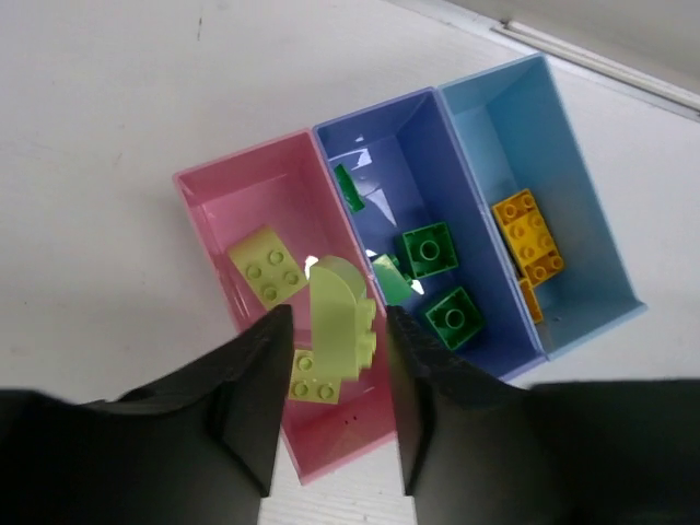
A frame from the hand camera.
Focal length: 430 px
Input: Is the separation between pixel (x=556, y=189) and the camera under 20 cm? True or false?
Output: False.
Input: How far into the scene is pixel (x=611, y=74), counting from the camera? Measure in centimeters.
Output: 35.2 cm.
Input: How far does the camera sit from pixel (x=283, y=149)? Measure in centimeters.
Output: 23.3 cm.
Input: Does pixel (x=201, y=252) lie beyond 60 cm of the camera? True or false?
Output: False.
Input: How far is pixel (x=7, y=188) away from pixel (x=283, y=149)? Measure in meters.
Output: 0.175 m.
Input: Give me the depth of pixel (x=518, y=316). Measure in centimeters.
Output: 24.3 cm.
